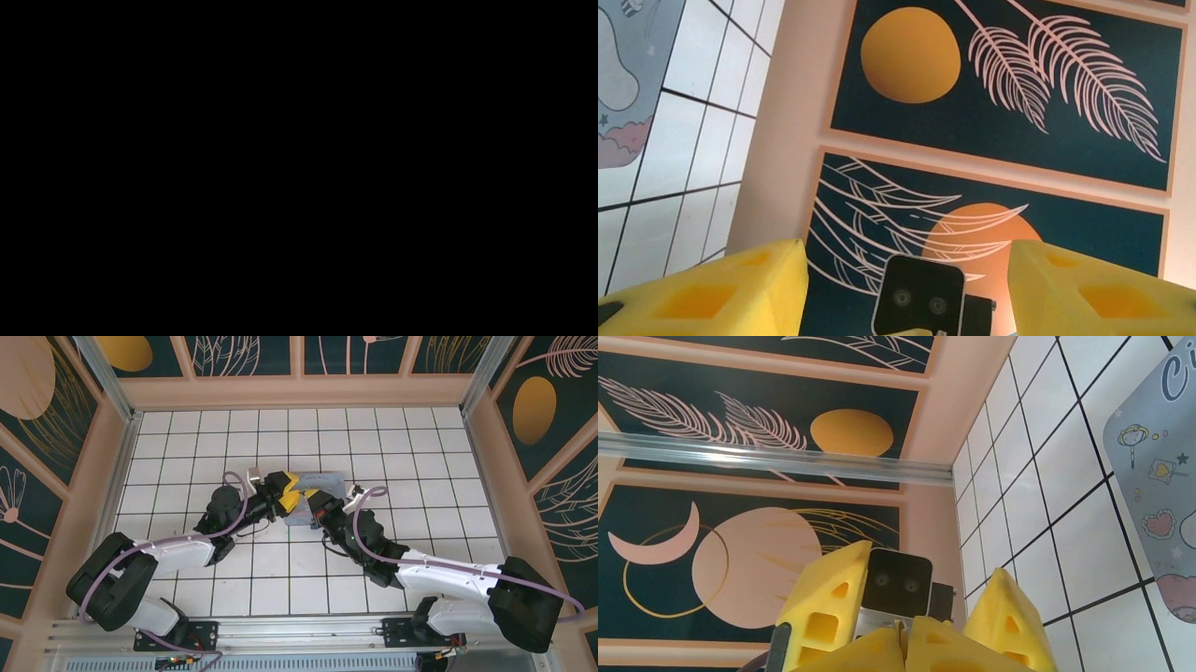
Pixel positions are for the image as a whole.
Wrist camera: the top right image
To grab the tin box @ <599, 63>, do I steer left or right? Tell me briefly.

My answer: left.

How far forward is the tin box @ <599, 63>, measured from the fingertips along where the gripper points, in cm? A rough figure will do. Tell me briefly.

9cm or so.

